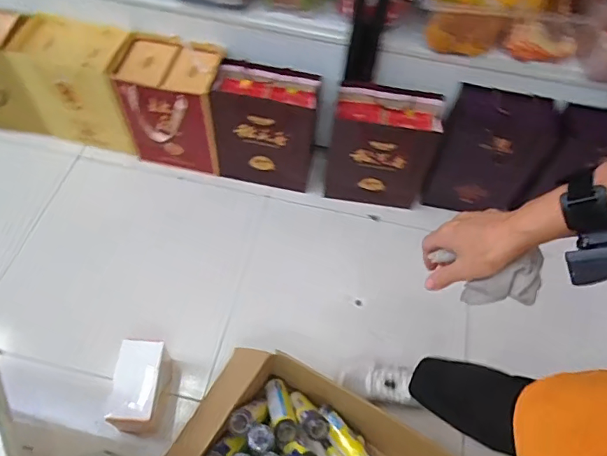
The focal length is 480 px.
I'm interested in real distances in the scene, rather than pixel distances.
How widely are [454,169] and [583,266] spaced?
34.43 inches

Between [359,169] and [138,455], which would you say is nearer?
[138,455]

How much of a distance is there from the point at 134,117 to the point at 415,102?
738 mm

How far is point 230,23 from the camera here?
1.199m

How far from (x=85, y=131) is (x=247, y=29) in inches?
22.98

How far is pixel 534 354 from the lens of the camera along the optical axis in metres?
1.315

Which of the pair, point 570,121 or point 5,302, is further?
point 5,302

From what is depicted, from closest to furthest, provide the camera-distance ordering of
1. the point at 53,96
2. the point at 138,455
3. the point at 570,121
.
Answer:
the point at 138,455, the point at 570,121, the point at 53,96

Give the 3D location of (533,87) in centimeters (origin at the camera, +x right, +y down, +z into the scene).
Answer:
(56.0, -34.2, 116.0)

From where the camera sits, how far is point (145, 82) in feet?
3.881

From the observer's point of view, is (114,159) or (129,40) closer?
(129,40)

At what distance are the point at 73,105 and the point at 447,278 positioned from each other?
1.198 meters

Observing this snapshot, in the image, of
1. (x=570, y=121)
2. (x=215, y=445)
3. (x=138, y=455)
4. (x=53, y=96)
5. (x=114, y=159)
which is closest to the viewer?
(x=215, y=445)

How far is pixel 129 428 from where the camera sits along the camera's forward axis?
40.99 inches

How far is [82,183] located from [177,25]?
0.577 m

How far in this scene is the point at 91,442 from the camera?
3.406ft

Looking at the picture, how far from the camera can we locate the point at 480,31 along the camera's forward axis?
41.71 inches

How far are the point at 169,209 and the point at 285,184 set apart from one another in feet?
1.260

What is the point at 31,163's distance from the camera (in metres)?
1.460

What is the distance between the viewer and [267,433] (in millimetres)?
912

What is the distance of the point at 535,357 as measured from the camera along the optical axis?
1312 mm

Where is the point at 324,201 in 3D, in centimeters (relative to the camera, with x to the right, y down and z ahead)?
(6.3, -7.7, 140.4)

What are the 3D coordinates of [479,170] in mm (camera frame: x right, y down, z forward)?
(457, -150, 1241)
